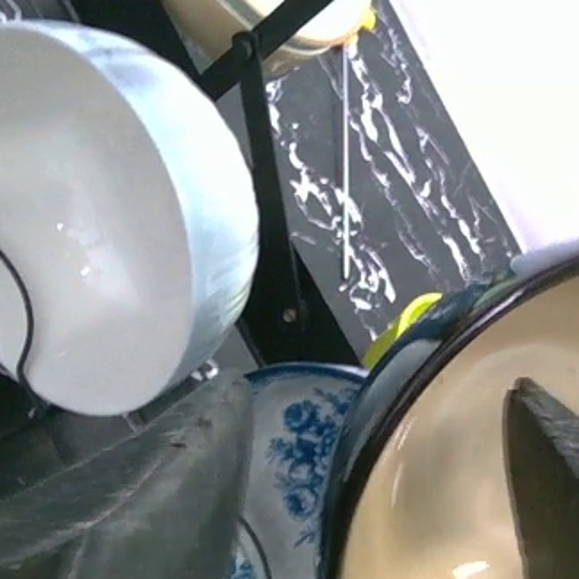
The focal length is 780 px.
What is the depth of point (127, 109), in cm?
19.5
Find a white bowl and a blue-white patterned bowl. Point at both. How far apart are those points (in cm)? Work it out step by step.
White bowl: pixel (75, 145), depth ≈ 26.6 cm
Blue-white patterned bowl: pixel (302, 392), depth ≈ 27.7 cm
Offset in the image plane ≈ 11.6 cm
Depth offset = 27.7 - 26.6 = 1.1 cm
Distance = √(offset in the image plane² + depth offset²) = √(11.6² + 1.1²) = 11.7 cm
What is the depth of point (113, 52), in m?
0.20
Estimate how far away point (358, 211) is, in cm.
49.3
